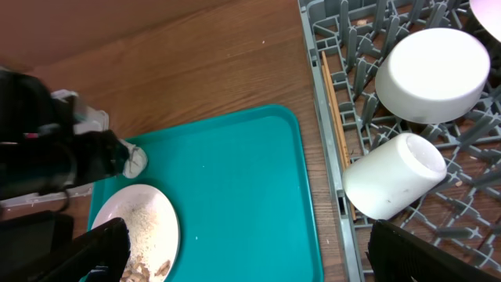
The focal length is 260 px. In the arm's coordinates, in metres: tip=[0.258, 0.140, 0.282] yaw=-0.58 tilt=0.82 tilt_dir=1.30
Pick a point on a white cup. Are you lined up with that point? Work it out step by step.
White cup: pixel (388, 178)
Going straight down, the gripper lands at: (312, 231)
Error right in the picture ≈ 0.088 m
Error up in the picture ≈ 0.050 m
Picture right, in the arm's axes = (cos(yaw), sin(yaw)) = (cos(-0.58), sin(-0.58)) = (0.836, -0.548)
Picture up, in the arm's axes = (-sin(yaw), cos(yaw)) = (0.548, 0.836)
Move = error right × picture right + error up × picture up = 0.088 × (0.836, -0.548) + 0.050 × (0.548, 0.836) = (0.101, -0.006) m
Target = tip + move = (0.258, 0.140) + (0.101, -0.006) = (0.359, 0.134) m
Length of the move = √(0.101² + (-0.006)²) = 0.101 m
Lined up (within 0.02 m)? 0.101 ≥ 0.02, so no
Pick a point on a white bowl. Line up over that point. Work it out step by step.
White bowl: pixel (432, 74)
Going straight down, the gripper lands at: (312, 231)
Error right in the picture ≈ 0.152 m
Error up in the picture ≈ 0.167 m
Picture right, in the arm's axes = (cos(yaw), sin(yaw)) = (cos(-0.58), sin(-0.58)) = (0.836, -0.548)
Picture up, in the arm's axes = (-sin(yaw), cos(yaw)) = (0.548, 0.836)
Move = error right × picture right + error up × picture up = 0.152 × (0.836, -0.548) + 0.167 × (0.548, 0.836) = (0.219, 0.056) m
Target = tip + move = (0.258, 0.140) + (0.219, 0.056) = (0.477, 0.196) m
Length of the move = √(0.219² + 0.056²) = 0.226 m
Already lined up (within 0.02 m)? 0.226 ≥ 0.02, so no
